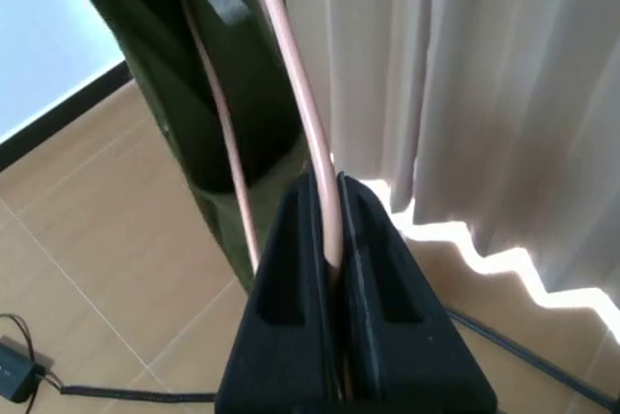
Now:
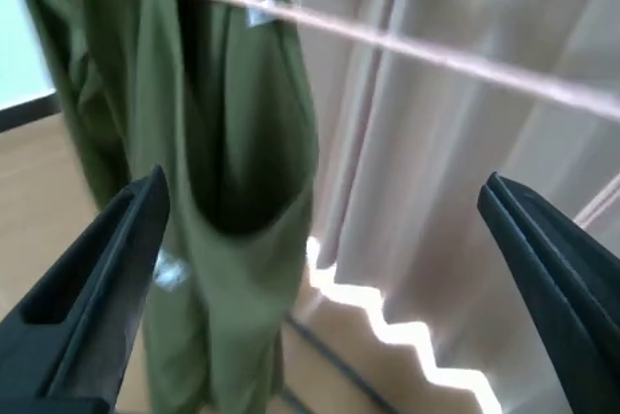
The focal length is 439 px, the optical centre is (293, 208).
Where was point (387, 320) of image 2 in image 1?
[481, 253]
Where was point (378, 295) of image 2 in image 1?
[465, 228]
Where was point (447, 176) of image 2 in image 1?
[538, 82]
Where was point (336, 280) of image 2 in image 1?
[416, 221]
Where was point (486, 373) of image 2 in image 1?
[606, 288]
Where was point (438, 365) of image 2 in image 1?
[549, 289]
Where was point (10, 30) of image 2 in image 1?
[23, 35]
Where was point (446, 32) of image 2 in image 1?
out of view
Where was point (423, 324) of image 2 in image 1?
[523, 250]
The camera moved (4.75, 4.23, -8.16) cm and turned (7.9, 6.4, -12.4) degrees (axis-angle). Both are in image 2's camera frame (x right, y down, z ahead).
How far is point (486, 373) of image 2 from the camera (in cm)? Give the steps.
Match in image 1: (606, 288)
Lens distortion: small
With the camera's turn undone = (606, 288) rotated by (-7.9, -6.4, 12.4) degrees = (520, 404)
Shift in x = 520 − 486 = 34 px
Pixels from centre = 520 − 293 = 227 px
Depth = (focal length × move right − pixels from centre × move ahead) / shift = (439 × 4.75 − 227 × (-8.16)) / 34 = (2085.25 − (-1852.32)) / 34 = 3937.57 / 34 = 115.8 cm
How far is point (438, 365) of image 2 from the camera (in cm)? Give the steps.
Match in image 1: (549, 289)
Lens distortion: small
With the camera's turn undone = (549, 289) rotated by (-7.9, -6.4, 12.4) degrees = (468, 395)
Shift in x = 468 − 438 = 30 px
Pixels from centre = 468 − 293 = 175 px
Depth = (focal length × move right − pixels from centre × move ahead) / shift = (439 × 4.75 − 175 × (-8.16)) / 30 = (2085.25 − (-1428)) / 30 = 3513.25 / 30 = 117.1 cm
